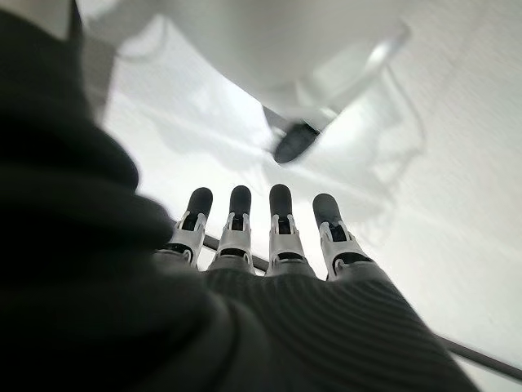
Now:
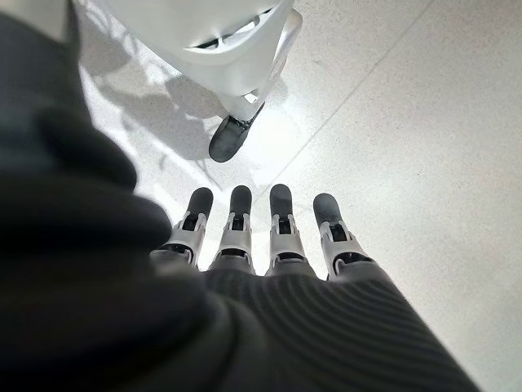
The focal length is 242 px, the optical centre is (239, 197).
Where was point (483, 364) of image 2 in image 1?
out of view
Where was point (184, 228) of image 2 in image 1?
on the gripper
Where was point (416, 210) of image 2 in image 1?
out of view
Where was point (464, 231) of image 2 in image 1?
out of view
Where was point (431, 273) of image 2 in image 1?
out of view
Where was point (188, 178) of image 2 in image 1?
[307, 186]
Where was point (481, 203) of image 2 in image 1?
out of view
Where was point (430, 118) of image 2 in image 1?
out of view
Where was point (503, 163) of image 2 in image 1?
out of view
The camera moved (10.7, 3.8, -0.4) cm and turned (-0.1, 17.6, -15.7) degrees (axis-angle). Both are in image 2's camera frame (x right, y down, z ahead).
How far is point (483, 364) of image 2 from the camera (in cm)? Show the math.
Match in image 1: out of view, so can't triangulate
Depth ≈ 74.3 cm
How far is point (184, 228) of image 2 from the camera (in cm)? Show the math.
Match in image 1: it moves with the camera, so can't triangulate
Depth ≈ 11.2 cm
